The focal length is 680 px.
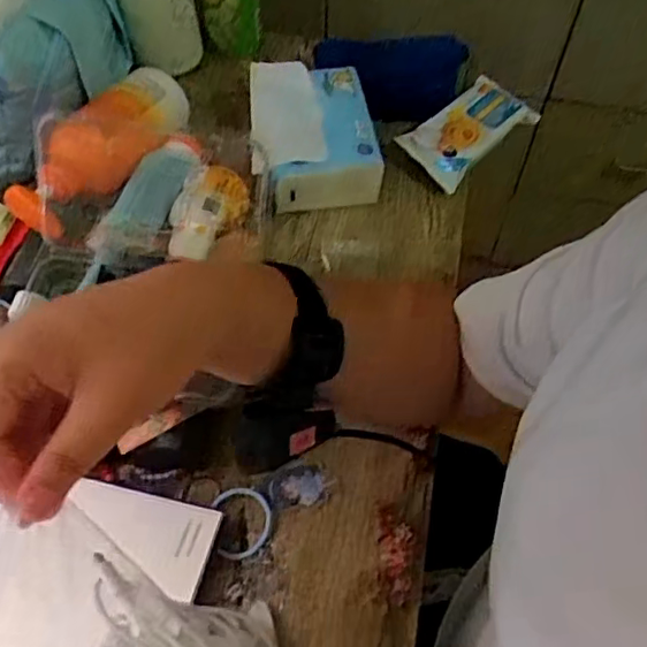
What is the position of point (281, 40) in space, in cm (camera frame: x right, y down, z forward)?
(-4.8, -32.0, 76.7)

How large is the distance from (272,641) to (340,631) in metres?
0.048

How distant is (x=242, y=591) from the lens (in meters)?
0.453

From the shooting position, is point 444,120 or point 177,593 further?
point 444,120

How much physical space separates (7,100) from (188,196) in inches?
6.84

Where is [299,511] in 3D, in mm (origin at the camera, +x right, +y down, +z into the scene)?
(-17, 134, 482)

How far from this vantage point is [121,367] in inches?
11.18

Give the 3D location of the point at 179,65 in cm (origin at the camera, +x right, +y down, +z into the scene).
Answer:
(-16.1, -28.8, 75.4)

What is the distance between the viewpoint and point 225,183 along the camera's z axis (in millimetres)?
588

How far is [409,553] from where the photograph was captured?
1.535 feet

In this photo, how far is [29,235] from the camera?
566 mm

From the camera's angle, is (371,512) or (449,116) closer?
(371,512)

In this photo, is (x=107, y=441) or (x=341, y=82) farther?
(x=341, y=82)

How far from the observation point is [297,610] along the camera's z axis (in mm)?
446

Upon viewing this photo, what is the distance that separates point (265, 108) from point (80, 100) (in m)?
0.169

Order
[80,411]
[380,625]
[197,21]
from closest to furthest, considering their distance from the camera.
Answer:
[80,411] < [380,625] < [197,21]

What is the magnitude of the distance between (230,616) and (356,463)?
0.143 m

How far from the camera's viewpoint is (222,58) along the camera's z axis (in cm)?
76.6

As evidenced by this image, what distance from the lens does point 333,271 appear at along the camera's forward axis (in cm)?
59.8

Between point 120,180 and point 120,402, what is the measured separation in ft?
1.216

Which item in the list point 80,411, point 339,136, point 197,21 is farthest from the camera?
point 197,21

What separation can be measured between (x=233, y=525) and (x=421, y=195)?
352 millimetres

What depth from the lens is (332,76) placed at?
0.642 m
